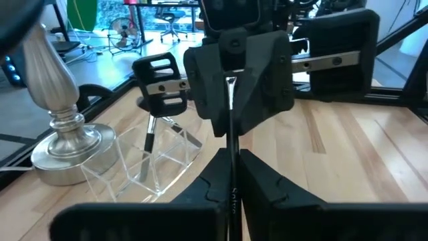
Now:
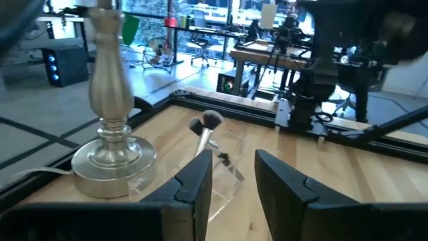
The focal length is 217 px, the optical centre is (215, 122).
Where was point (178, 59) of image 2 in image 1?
[146, 39]
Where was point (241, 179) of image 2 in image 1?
[199, 145]
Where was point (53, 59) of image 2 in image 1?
[8, 58]
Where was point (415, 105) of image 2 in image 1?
hidden
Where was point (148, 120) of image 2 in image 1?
[110, 106]
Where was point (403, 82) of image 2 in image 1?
hidden
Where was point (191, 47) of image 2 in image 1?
[160, 23]
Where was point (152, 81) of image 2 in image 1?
[123, 66]
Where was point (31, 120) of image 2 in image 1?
[1, 127]
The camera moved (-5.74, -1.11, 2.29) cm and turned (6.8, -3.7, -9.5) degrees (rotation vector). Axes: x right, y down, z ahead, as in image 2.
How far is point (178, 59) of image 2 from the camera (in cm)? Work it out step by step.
In image 1: (146, 39)
Lens distortion: small
Without the rotation = (146, 39) rotated by (-6.8, 3.7, 9.5) degrees = (175, 60)
Disparity in x = 175 - 178 = -3 px, too small to triangulate
Estimated depth ~ 480.0 cm
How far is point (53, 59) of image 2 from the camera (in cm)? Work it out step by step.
In image 1: (8, 58)
Lens distortion: small
Without the rotation = (8, 58) rotated by (-6.8, 3.7, 9.5) degrees = (49, 59)
Disparity in x = 49 - 53 = -4 px, too small to triangulate
Estimated depth ~ 283.9 cm
